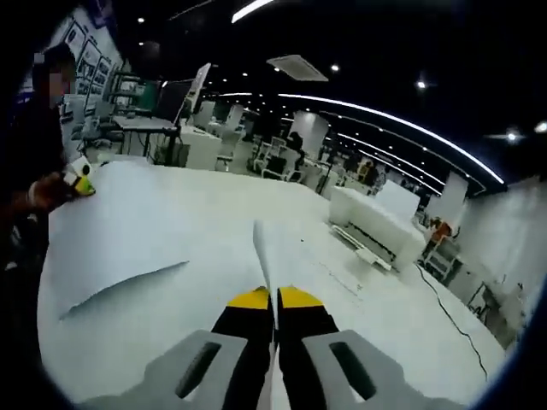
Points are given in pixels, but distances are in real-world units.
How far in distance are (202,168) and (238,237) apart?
190.8cm

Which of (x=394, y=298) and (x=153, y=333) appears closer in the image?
(x=153, y=333)

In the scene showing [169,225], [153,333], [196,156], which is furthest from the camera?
[196,156]

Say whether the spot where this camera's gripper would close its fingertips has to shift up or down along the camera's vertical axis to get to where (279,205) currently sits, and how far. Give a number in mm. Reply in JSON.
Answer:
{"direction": "up", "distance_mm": 62}

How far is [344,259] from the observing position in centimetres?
47.6

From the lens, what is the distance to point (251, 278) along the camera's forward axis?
293 millimetres

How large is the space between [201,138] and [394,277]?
2.110 metres

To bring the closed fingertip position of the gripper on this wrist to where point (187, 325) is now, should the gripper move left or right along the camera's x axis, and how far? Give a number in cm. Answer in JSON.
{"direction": "left", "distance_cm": 11.8}

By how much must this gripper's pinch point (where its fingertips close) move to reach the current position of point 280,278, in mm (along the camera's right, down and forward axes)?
(1, 78, 193)

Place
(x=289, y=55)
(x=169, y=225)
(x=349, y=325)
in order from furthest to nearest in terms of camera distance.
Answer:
1. (x=289, y=55)
2. (x=169, y=225)
3. (x=349, y=325)

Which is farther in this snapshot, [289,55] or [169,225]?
[289,55]

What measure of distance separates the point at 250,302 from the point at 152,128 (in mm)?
772

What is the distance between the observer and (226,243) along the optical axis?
35.7 cm

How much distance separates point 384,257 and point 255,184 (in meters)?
0.626

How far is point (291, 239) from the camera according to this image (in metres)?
0.474

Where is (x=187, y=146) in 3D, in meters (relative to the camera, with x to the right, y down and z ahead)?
(-0.985, -0.694, 1.802)

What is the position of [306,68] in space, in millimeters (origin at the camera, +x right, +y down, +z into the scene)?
(583, -2500, 2500)

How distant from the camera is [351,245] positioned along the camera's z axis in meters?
0.581

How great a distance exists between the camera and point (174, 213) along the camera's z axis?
37.3 cm

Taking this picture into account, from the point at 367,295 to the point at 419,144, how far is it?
210.98 inches

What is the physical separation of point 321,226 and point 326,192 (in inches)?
153.57

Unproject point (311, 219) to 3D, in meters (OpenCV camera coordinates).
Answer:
(0.141, 0.048, 0.666)

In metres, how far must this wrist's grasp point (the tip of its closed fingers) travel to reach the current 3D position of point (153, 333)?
0.176

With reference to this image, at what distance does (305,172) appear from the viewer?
11.403ft

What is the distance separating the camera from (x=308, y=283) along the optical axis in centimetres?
33.3

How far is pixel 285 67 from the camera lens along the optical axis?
2751mm

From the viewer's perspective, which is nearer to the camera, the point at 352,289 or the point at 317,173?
the point at 352,289
